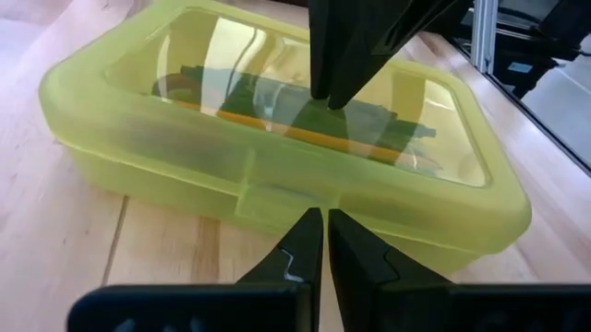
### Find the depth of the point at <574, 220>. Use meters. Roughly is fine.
0.23

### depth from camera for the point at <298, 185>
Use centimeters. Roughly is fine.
11

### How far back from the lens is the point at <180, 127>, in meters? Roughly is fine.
0.10

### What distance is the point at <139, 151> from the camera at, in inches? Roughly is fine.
4

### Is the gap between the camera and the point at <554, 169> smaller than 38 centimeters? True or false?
True

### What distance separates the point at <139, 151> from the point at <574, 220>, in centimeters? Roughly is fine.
30

